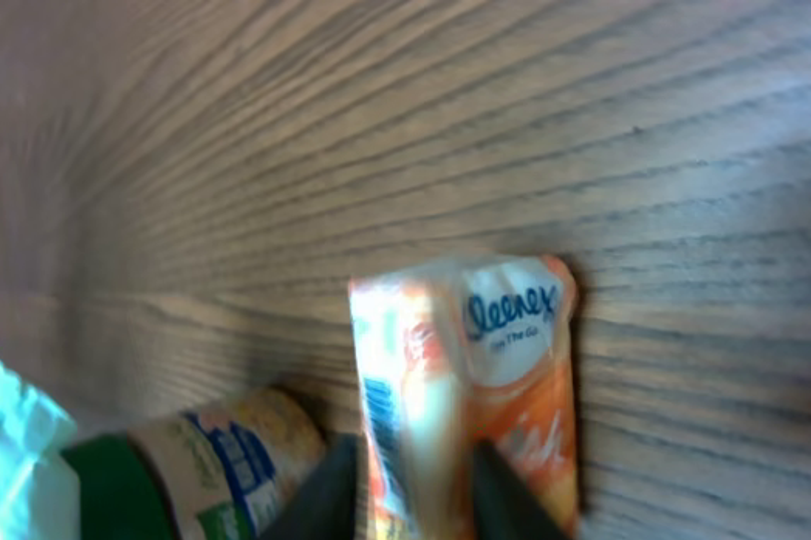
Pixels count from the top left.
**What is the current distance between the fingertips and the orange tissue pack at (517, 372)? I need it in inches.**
1.0 in

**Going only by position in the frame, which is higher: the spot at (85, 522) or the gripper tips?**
the gripper tips

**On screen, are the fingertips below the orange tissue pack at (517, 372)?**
yes

